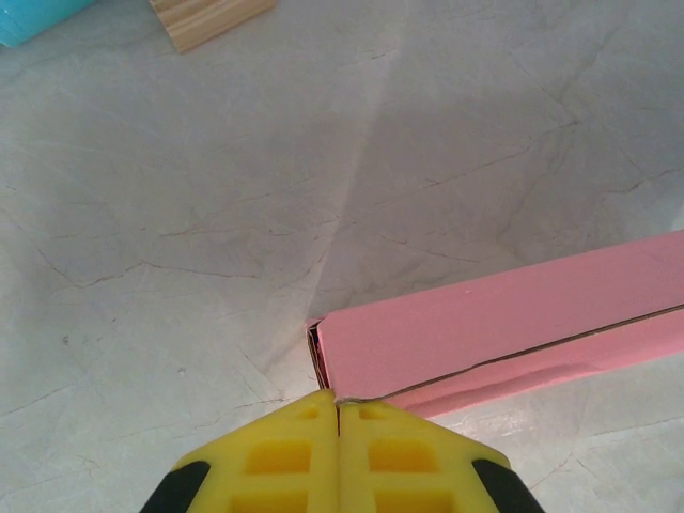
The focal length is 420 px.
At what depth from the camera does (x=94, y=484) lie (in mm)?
212

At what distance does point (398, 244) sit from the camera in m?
0.236

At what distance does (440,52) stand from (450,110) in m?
0.035

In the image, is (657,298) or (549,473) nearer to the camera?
(657,298)

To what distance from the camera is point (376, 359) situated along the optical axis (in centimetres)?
9.2

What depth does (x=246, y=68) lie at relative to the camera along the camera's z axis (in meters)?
0.231

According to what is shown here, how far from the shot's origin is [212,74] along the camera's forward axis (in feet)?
0.750

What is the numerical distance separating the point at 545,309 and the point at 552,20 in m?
0.235

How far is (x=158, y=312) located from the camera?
220 mm

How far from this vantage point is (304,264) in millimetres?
230

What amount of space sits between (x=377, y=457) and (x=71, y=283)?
20.6 centimetres

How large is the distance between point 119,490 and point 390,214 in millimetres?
204

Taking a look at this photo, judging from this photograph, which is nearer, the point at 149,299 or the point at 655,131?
the point at 149,299

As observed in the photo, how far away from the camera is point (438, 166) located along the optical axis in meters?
0.241

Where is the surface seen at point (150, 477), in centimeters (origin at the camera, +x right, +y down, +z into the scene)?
(-9.6, 11.4, 21.6)

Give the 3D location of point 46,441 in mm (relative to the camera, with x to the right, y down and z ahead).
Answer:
(-147, 93, 211)

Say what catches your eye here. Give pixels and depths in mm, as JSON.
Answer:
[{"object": "box", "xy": [502, 326], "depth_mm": 98}]

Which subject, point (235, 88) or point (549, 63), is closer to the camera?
point (235, 88)
